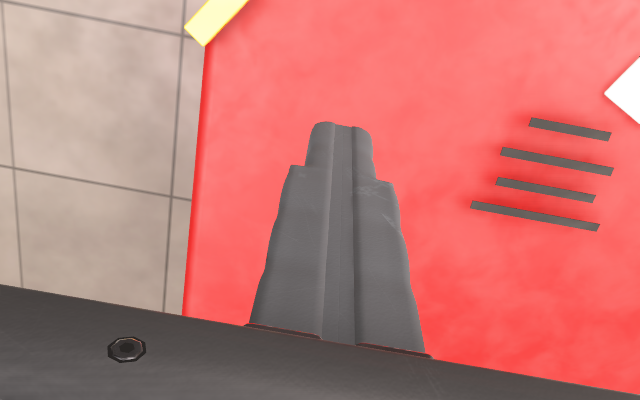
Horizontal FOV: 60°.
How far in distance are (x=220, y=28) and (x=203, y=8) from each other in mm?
19

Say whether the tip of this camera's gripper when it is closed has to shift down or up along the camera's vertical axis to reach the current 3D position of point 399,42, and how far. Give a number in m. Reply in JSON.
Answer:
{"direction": "up", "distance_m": 0.114}

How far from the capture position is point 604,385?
61.7 centimetres

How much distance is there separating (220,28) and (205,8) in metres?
0.019

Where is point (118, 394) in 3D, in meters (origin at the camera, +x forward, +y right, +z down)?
(0.065, -0.023, 0.023)

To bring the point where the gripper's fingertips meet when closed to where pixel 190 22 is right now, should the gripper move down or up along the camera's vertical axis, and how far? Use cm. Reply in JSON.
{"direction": "up", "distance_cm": 12.4}

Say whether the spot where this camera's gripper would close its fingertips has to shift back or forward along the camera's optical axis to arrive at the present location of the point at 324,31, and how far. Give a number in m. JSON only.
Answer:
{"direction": "forward", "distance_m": 0.255}

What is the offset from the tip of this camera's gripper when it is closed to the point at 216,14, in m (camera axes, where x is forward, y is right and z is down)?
(0.232, -0.088, -0.129)

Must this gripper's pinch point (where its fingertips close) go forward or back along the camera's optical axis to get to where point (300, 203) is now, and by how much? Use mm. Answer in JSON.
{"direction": "back", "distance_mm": 68}

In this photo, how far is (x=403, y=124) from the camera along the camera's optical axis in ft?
1.624

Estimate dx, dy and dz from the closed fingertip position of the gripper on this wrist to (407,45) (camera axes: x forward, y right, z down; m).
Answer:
(0.257, 0.067, -0.112)

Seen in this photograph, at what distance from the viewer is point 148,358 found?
0.231 feet

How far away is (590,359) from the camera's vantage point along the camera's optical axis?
60.2 centimetres

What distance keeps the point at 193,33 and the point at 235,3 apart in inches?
1.66

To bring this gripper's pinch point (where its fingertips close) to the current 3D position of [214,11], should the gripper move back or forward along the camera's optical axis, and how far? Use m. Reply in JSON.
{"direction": "forward", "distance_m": 0.231}

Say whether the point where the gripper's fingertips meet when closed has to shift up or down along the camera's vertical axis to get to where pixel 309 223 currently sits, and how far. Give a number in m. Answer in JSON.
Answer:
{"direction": "down", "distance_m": 0.022}

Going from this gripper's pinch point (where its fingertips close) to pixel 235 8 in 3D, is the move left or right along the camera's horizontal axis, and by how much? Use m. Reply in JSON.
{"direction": "left", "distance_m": 0.072}

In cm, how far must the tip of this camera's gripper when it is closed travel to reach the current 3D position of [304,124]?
29.7

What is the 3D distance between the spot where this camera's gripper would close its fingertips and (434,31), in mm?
292

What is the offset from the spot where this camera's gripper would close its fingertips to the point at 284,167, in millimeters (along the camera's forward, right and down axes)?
(311, -39, -13)
